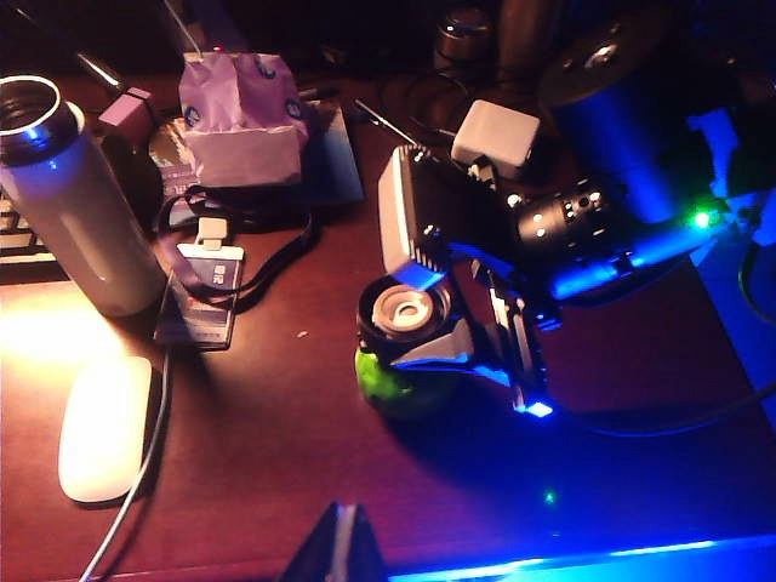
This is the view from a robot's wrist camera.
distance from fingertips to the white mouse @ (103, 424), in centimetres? 38.9 cm
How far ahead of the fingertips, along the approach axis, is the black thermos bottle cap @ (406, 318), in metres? 0.247 m
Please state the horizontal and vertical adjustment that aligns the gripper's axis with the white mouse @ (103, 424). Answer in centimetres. Left: 21.4 cm / down: 20.9 cm
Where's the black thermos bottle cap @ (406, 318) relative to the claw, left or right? Right
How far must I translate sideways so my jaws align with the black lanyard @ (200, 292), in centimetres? Left: 17.1 cm
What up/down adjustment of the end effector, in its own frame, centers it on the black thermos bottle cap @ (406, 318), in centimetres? Down: 11.3 cm
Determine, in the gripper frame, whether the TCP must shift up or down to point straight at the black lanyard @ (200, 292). Down
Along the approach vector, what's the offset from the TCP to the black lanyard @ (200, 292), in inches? 14.3 in
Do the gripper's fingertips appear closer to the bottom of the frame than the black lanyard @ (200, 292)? Yes
